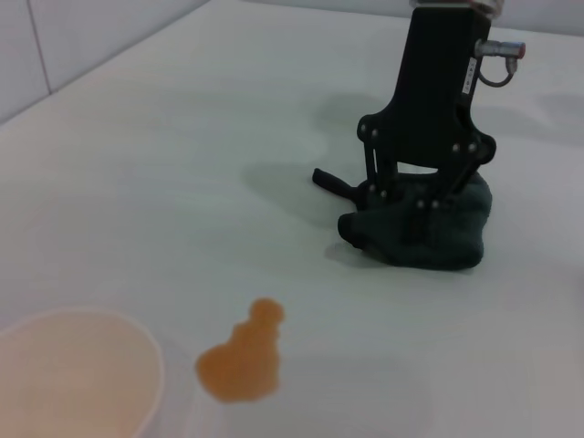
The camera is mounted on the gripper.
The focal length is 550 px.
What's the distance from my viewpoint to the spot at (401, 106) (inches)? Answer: Looks like 13.1in.
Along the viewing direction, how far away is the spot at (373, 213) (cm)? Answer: Around 36.1cm.
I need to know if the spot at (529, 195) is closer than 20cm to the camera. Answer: No
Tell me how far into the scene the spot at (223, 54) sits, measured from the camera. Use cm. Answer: The camera is 67.6cm from the spot at (223, 54).
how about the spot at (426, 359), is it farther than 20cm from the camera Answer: Yes
